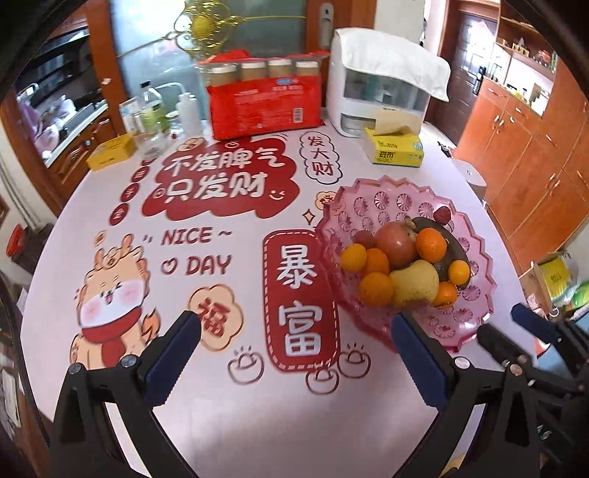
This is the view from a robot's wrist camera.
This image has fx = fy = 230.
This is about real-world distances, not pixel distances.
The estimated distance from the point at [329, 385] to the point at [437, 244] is 21.4 centimeters.
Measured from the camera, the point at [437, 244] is 23.8 centimeters away.
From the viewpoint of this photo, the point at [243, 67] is 38.5 centimeters away.
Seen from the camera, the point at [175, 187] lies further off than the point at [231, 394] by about 19.4 centimeters.
